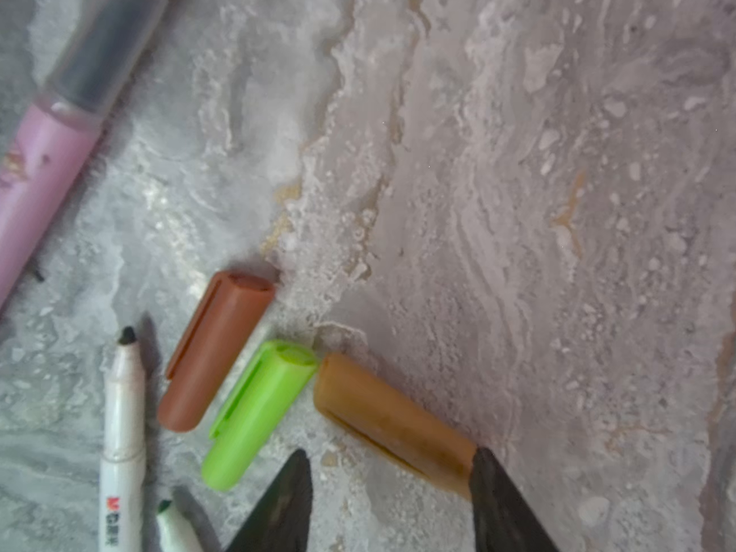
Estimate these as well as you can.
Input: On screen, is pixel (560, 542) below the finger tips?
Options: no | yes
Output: yes
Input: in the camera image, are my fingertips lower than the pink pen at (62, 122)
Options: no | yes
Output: yes
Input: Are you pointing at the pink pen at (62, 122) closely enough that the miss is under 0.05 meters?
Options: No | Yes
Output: No
